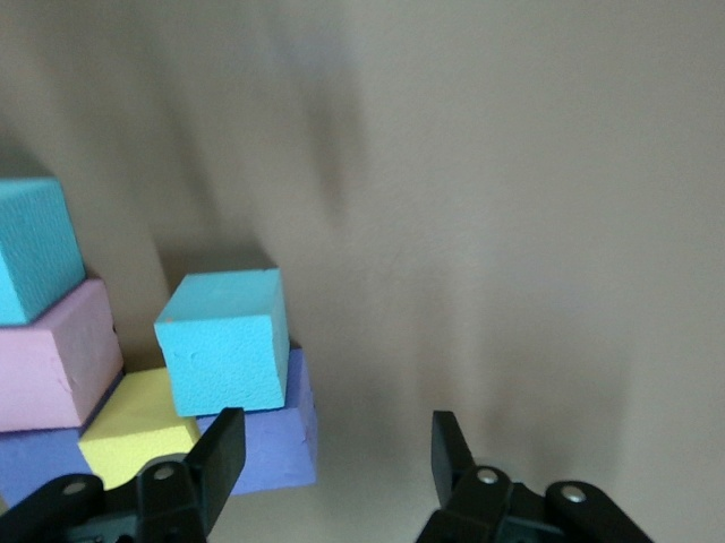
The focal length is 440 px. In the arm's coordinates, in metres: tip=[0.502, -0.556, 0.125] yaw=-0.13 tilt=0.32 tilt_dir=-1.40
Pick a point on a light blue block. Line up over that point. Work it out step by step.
Light blue block: at (223, 343)
Going straight down, the gripper lands at: (330, 296)
Gap right in the image ≈ -0.053 m
Gap up in the image ≈ 0.010 m (measured parallel to the ground, though from here the point appears below the landing spot)
Image right, in the arm's axes = (cos(yaw), sin(yaw)) = (cos(-0.13), sin(-0.13)) = (0.992, -0.130)
Image up, in the arm's axes = (-sin(yaw), cos(yaw)) = (0.130, 0.992)
Move = gap right * image right + gap up * image up = -0.053 * (0.992, -0.130) + 0.010 * (0.130, 0.992) = (-0.051, 0.017) m
Goal = tip + move = (0.502, -0.556) + (-0.051, 0.017) = (0.451, -0.539) m
Length of the move = sqrt((-0.051)^2 + 0.017^2) = 0.054 m
Lined up before the move (within 0.02 m)? 0.054 >= 0.02, so no
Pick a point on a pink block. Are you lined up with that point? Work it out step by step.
Pink block: at (51, 356)
Going straight down, the gripper lands at: (330, 296)
Gap right in the image ≈ -0.142 m
Gap up in the image ≈ 0.001 m
Image right, in the arm's axes = (cos(yaw), sin(yaw)) = (cos(-0.13), sin(-0.13)) = (0.992, -0.130)
Image up, in the arm's axes = (-sin(yaw), cos(yaw)) = (0.130, 0.992)
Move = gap right * image right + gap up * image up = -0.142 * (0.992, -0.130) + 0.001 * (0.130, 0.992) = (-0.141, 0.019) m
Goal = tip + move = (0.502, -0.556) + (-0.141, 0.019) = (0.361, -0.537) m
Length of the move = sqrt((-0.141)^2 + 0.019^2) = 0.142 m
Lined up (within 0.02 m)? 0.142 >= 0.02, so no
